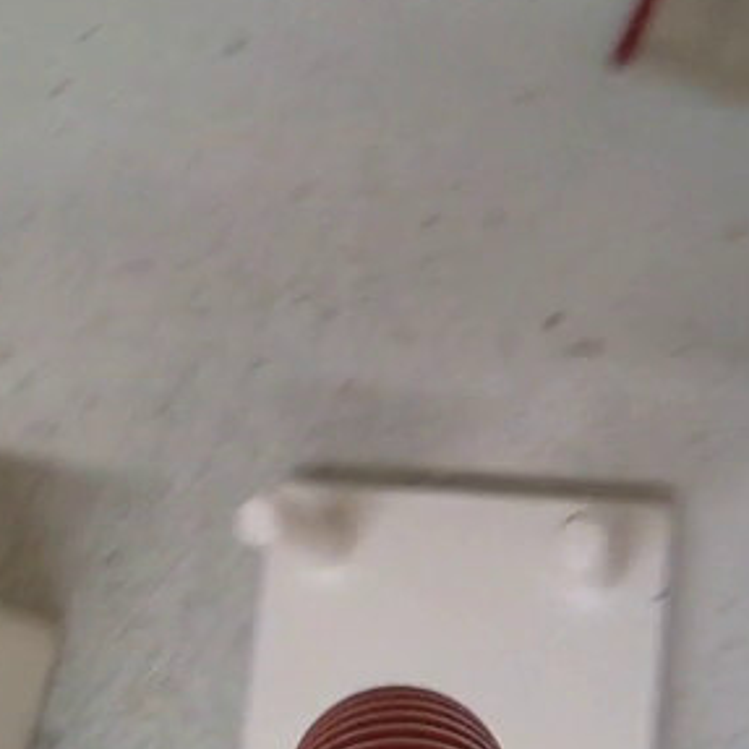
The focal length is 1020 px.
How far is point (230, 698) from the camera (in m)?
0.33
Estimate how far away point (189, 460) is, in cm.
34.2
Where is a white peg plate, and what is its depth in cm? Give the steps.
Location: (458, 643)
Edge pixels: (252, 654), (667, 668)
Span in the image = √((667 − 252)² + (668 − 654)²) = 415 px
True span ≈ 12.6 cm
Distance = focal length × true span ÷ span in the image = 1020 × 12.6 ÷ 415 = 31.0 cm
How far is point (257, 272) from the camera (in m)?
0.35
